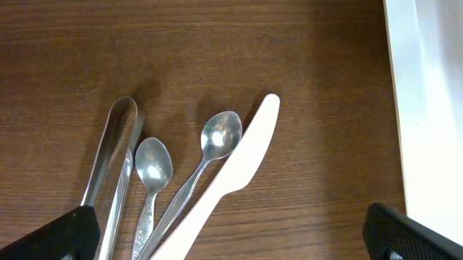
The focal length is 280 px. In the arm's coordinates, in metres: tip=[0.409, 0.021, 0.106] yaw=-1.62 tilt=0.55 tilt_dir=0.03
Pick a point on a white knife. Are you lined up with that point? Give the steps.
White knife: at (235, 175)
Going straight down, the gripper lands at: (238, 180)
Offset right in the image: about -0.002 m
Offset up in the image: about 0.004 m
Image right, in the arm's axes = (cos(yaw), sin(yaw)) = (cos(-1.62), sin(-1.62)) = (-0.049, -0.999)
Image up, in the arm's axes = (-sin(yaw), cos(yaw)) = (0.999, -0.049)
Move = offset right * image right + offset up * image up = -0.002 * (-0.049, -0.999) + 0.004 * (0.999, -0.049) = (0.004, 0.002) m
New position = tip + move = (0.409, 0.021) + (0.004, 0.002) = (0.413, 0.023) m
Length of the move = sqrt(0.004^2 + 0.002^2) = 0.004 m
Lined up (within 0.02 m)? 0.004 < 0.02, so yes
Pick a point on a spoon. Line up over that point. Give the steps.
Spoon: at (152, 159)
Going straight down, the gripper lands at: (238, 180)
Offset right in the image: about -0.059 m
Offset up in the image: about 0.016 m
Image right, in the arm's axes = (cos(yaw), sin(yaw)) = (cos(-1.62), sin(-1.62)) = (-0.049, -0.999)
Image up, in the arm's axes = (-sin(yaw), cos(yaw)) = (0.999, -0.049)
Move = offset right * image right + offset up * image up = -0.059 * (-0.049, -0.999) + 0.016 * (0.999, -0.049) = (0.019, 0.058) m
New position = tip + move = (0.409, 0.021) + (0.019, 0.058) = (0.428, 0.079) m
Length of the move = sqrt(0.019^2 + 0.058^2) = 0.061 m
Lined up before the move (within 0.02 m)? 0.061 >= 0.02, so no
